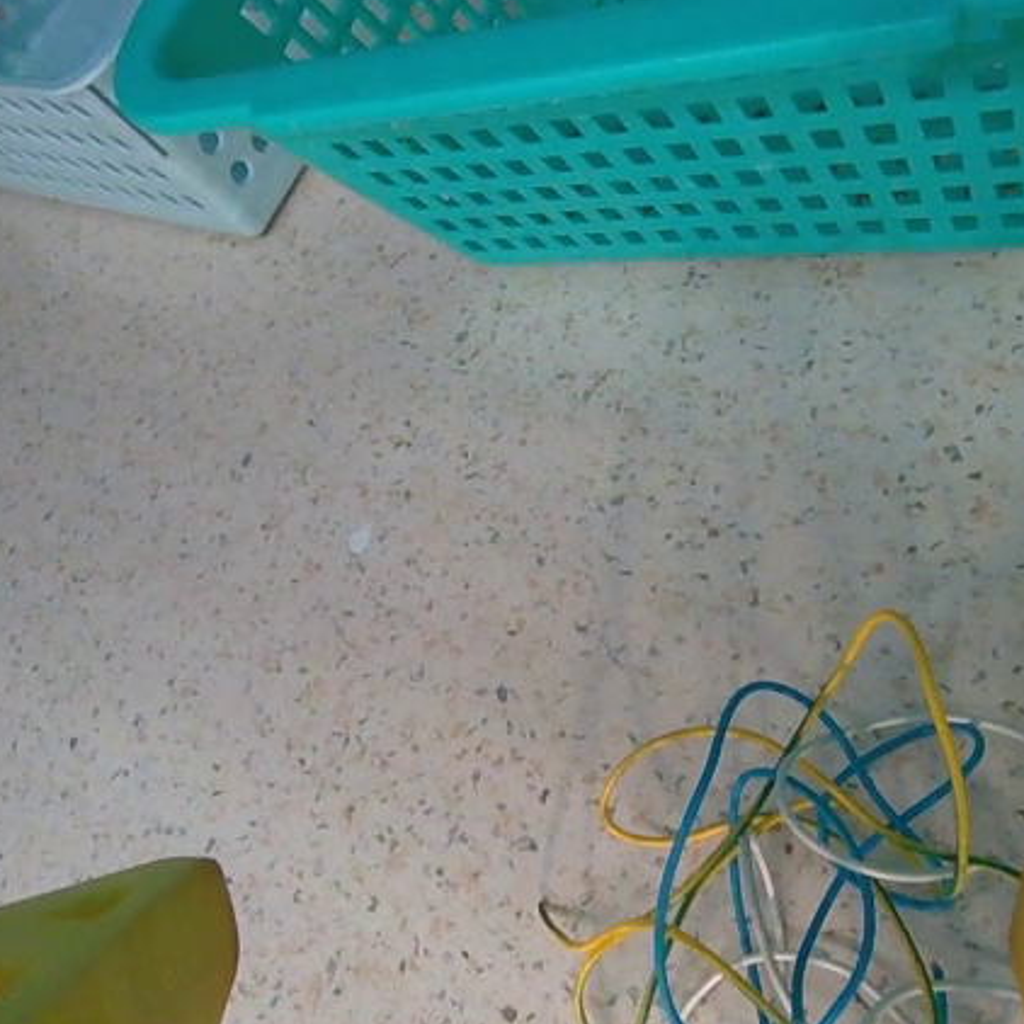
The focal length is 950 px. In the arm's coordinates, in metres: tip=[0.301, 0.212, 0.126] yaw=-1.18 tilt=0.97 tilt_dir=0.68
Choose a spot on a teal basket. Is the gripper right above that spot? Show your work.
Teal basket: pixel (656, 156)
Going straight down, the gripper lands at: (838, 959)
Error right in the image ~ -0.010 m
Error up in the image ~ 0.158 m
Image right, in the arm's axes = (cos(yaw), sin(yaw)) = (cos(-1.18), sin(-1.18)) = (0.381, -0.925)
Image up, in the arm's axes = (-sin(yaw), cos(yaw)) = (0.925, 0.381)
Move = error right * image right + error up * image up = -0.010 * (0.381, -0.925) + 0.158 * (0.925, 0.381) = (0.142, 0.069) m
New position = tip + move = (0.301, 0.212) + (0.142, 0.069) = (0.443, 0.281) m
Length of the move = sqrt(0.142**2 + 0.069**2) = 0.158 m
Lined up (within 0.02 m)? 0.158 >= 0.02, so no
